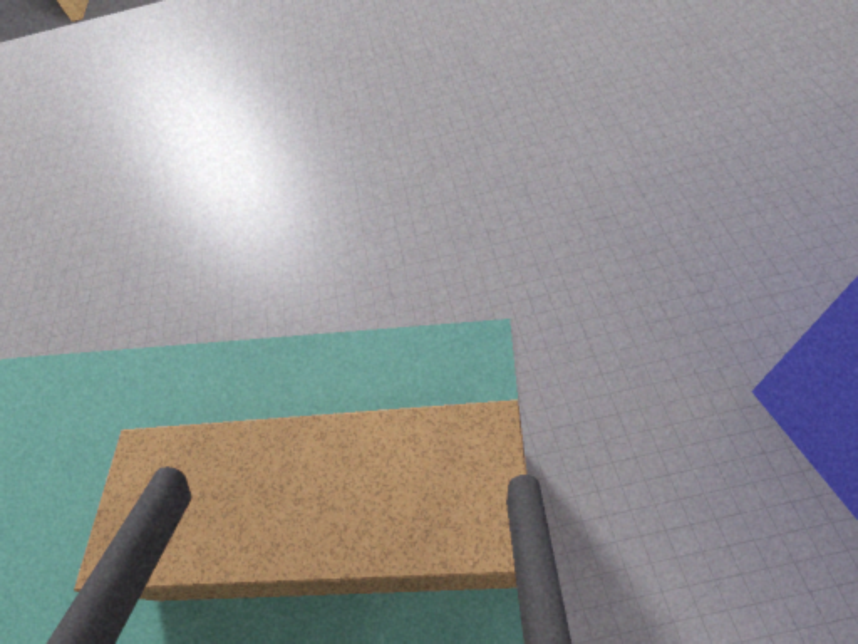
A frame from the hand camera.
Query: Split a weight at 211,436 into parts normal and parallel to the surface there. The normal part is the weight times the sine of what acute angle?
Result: 90 deg
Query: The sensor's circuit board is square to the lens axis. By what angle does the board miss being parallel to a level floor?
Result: 32 deg
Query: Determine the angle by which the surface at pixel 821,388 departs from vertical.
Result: 0 deg
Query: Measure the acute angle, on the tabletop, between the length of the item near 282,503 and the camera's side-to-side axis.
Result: 1 deg
